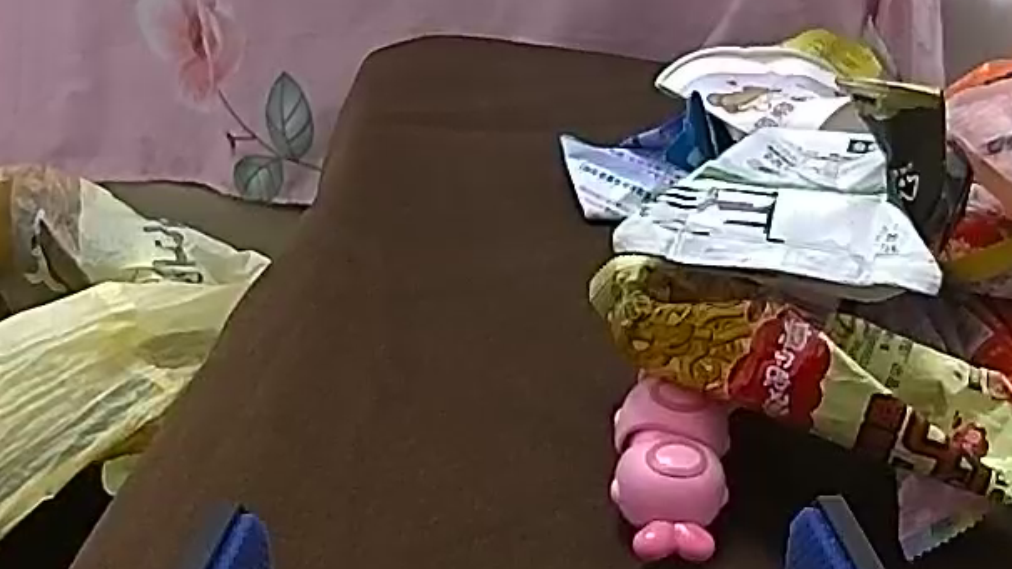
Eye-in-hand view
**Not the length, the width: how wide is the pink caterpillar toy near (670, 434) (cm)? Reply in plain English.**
The pink caterpillar toy near (670, 434) is approximately 2.9 centimetres in width.

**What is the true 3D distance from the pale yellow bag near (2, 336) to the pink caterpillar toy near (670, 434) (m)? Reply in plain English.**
Straight-line distance, the pale yellow bag near (2, 336) to the pink caterpillar toy near (670, 434): 0.220 metres.

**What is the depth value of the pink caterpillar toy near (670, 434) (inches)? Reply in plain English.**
Seen from the camera, the pink caterpillar toy near (670, 434) lies at a depth of 11.3 inches.

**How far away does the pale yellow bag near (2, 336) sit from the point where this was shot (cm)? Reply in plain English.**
The depth of the pale yellow bag near (2, 336) is 31.5 centimetres.

